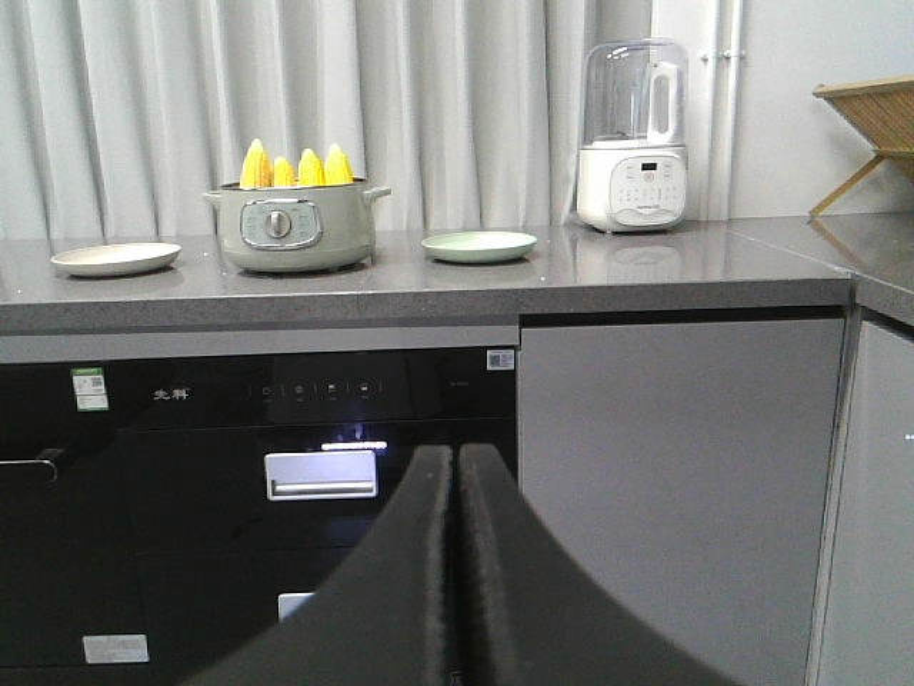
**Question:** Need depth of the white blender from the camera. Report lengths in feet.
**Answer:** 4.7

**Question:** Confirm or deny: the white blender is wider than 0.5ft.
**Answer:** Yep.

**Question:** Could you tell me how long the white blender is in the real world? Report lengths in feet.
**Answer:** 1.2

